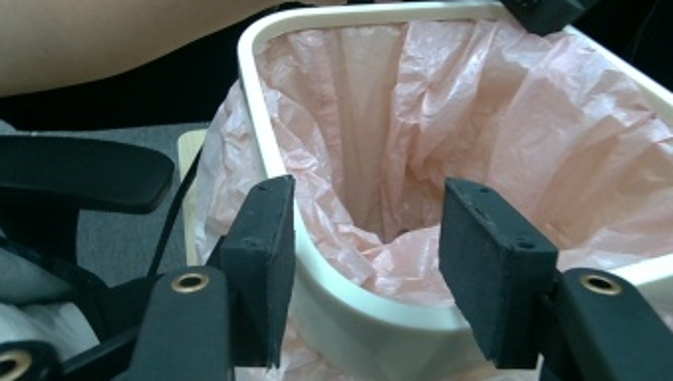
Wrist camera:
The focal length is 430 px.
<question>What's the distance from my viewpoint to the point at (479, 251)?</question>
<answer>8.0 cm</answer>
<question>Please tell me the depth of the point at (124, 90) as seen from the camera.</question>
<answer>140.8 cm</answer>
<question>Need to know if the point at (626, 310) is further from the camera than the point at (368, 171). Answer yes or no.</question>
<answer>No</answer>
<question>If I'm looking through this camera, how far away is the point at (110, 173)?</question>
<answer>44.9 cm</answer>
